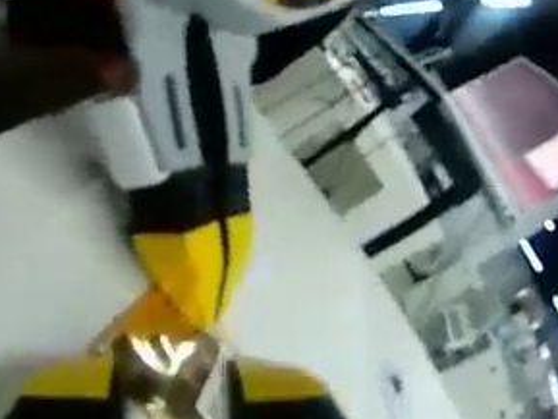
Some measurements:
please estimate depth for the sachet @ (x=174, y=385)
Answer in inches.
I'd estimate 5.4 in.
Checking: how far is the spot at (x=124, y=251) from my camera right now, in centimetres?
The camera is 15.3 cm from the spot at (x=124, y=251).
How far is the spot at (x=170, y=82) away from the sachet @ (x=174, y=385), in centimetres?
11.0 cm or so.
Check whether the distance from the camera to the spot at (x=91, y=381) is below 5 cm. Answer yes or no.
No.
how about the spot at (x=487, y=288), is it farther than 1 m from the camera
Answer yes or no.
Yes.
